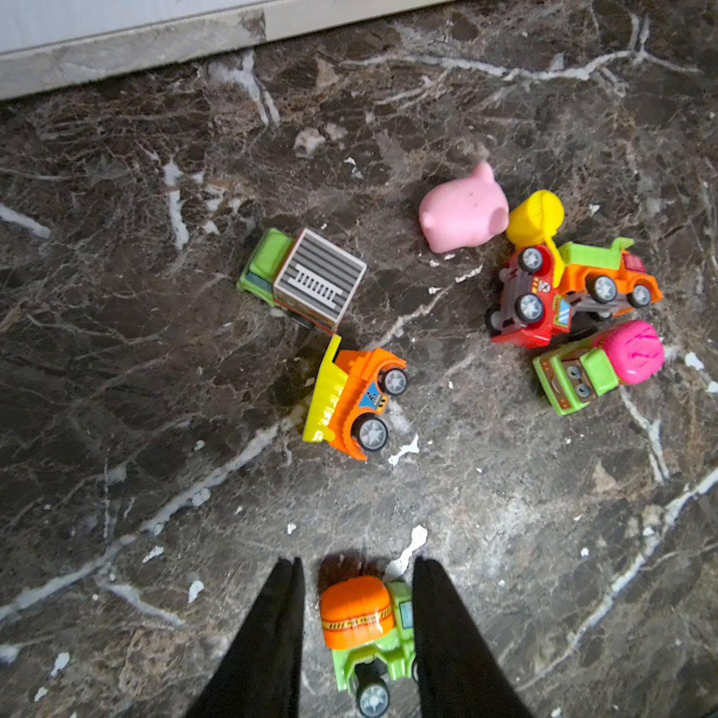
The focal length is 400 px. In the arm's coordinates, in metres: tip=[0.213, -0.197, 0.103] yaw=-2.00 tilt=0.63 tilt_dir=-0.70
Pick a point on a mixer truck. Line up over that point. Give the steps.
Mixer truck: pixel (363, 621)
Spot straight below the gripper: (319, 495)
Error right in the picture ≈ 0.016 m
Error up in the picture ≈ -0.041 m
Picture right, in the arm's axes = (cos(yaw), sin(yaw)) = (cos(-2.00), sin(-2.00)) = (-0.416, -0.909)
Picture up, in the arm's axes = (-sin(yaw), cos(yaw)) = (0.909, -0.416)
Move = error right * picture right + error up * picture up = 0.016 * (-0.416, -0.909) + (-0.041) * (0.909, -0.416) = (-0.044, 0.003) m
Target = tip + move = (0.213, -0.197) + (-0.044, 0.003) = (0.169, -0.194) m
Distance to move = sqrt((-0.044)^2 + 0.003^2) = 0.044 m
Lined up already (within 0.02 m)? 0.044 >= 0.02, so no
